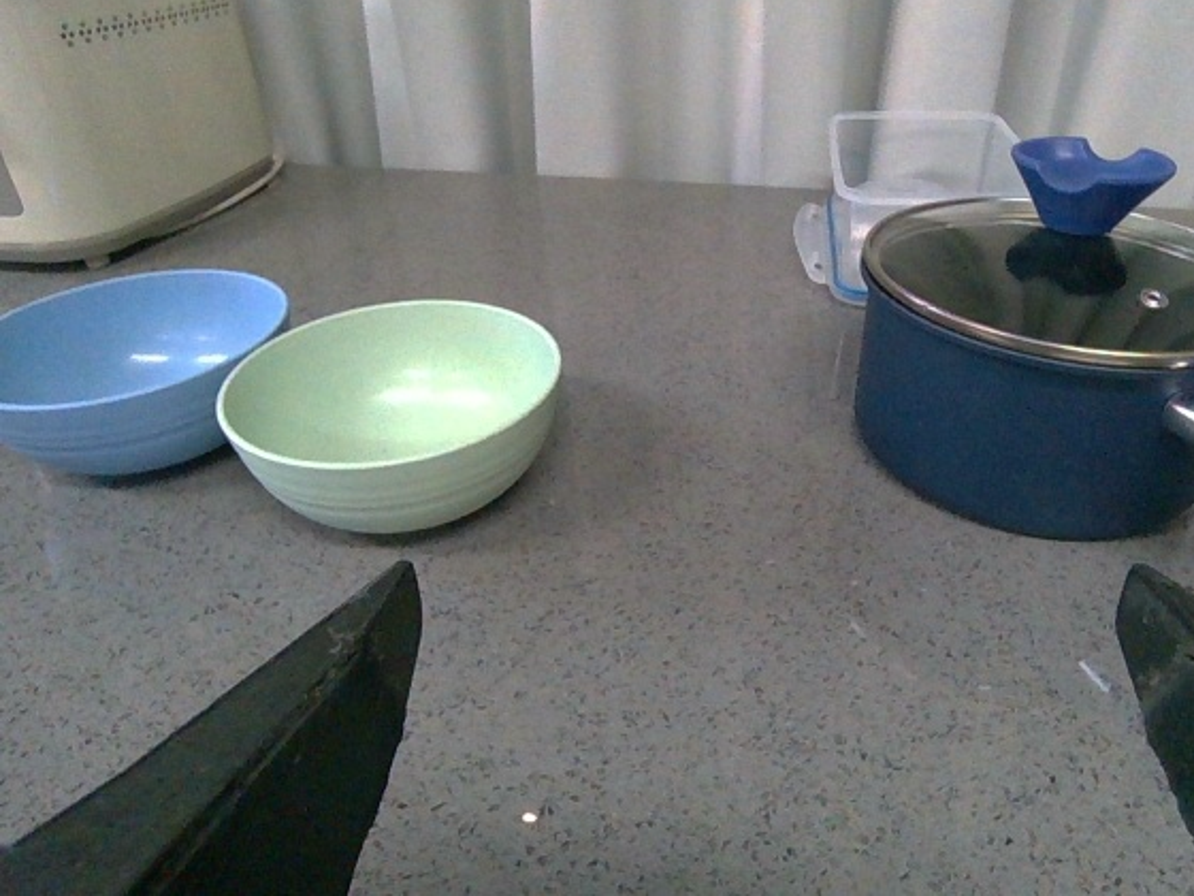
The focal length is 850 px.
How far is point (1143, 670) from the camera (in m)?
0.096
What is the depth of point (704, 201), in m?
0.730
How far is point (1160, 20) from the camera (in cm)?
65.3
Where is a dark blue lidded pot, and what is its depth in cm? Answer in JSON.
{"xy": [1065, 372], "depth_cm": 30.5}
